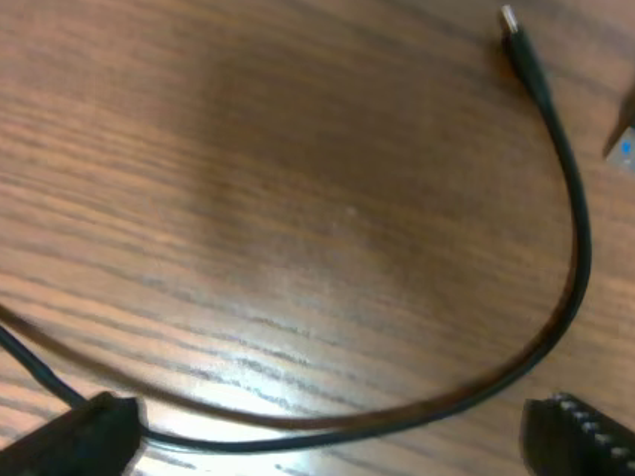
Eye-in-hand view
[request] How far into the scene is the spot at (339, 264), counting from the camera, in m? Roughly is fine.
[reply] 0.17 m or so.
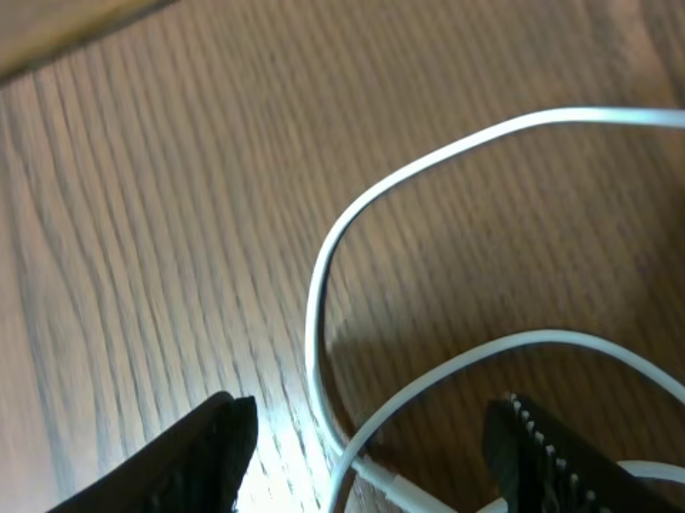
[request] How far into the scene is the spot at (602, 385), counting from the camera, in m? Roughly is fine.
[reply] 0.11 m or so.
